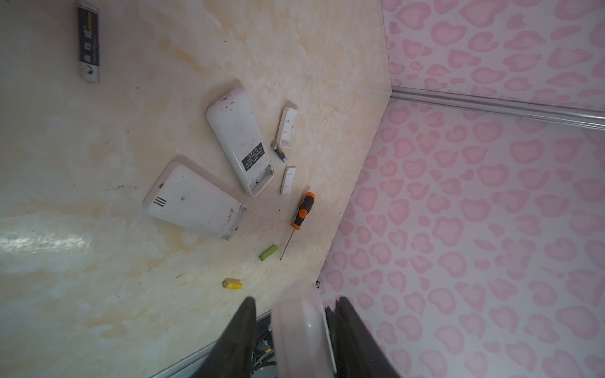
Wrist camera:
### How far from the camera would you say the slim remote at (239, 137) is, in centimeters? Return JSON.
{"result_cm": 24.4}

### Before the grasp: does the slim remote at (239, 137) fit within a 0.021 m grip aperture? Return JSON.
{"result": false}

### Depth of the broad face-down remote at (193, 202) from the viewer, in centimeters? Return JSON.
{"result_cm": 22.4}

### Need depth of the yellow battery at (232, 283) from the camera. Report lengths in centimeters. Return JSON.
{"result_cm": 34.5}

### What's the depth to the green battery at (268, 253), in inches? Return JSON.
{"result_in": 16.1}

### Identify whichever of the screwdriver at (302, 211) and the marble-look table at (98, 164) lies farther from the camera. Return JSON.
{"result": "screwdriver"}

